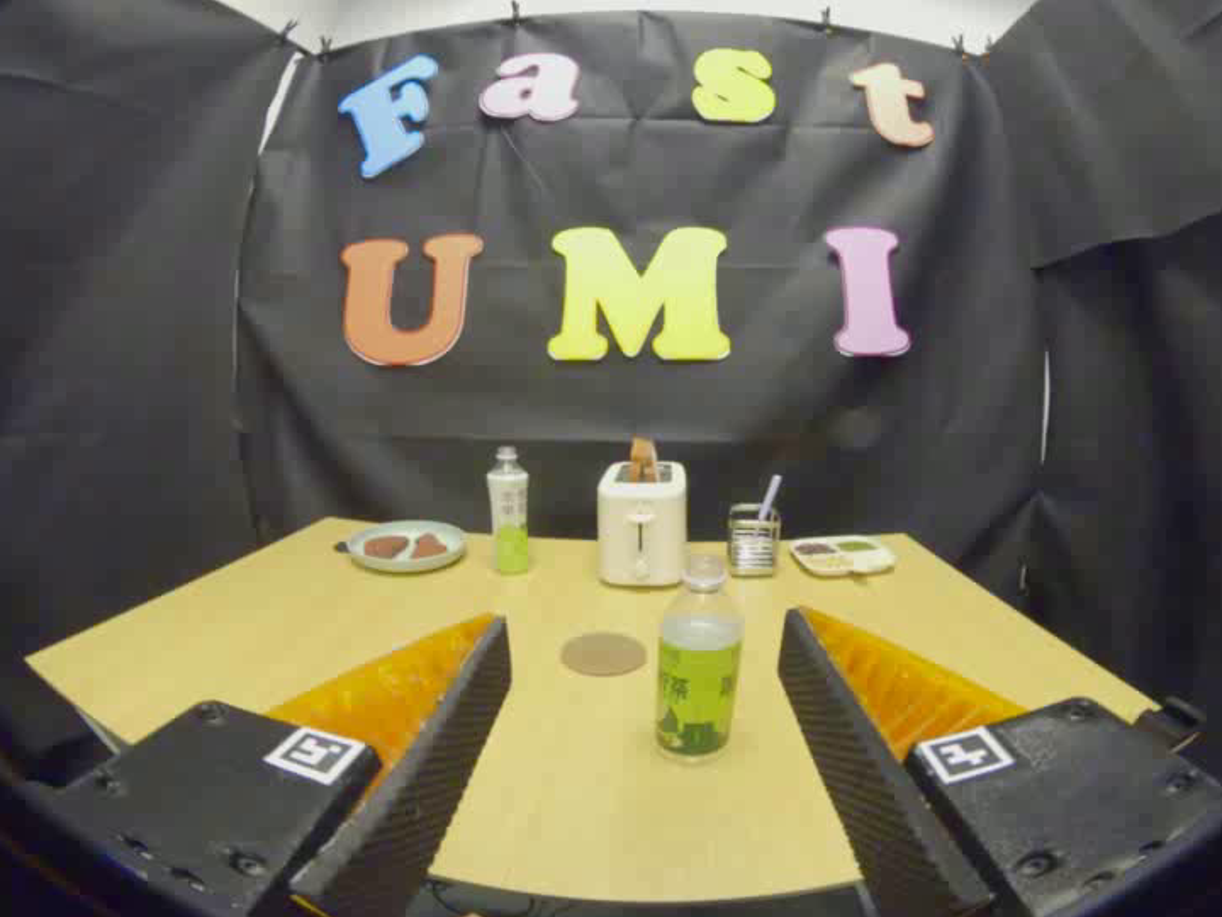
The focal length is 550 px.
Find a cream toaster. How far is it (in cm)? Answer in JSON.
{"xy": [640, 505], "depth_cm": 74.8}
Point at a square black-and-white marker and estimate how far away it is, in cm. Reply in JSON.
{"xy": [964, 754], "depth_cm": 6.0}
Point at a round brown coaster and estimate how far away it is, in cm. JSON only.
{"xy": [594, 652], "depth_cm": 54.5}
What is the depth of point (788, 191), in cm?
107.1
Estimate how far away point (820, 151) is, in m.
1.066
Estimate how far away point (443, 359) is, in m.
1.054
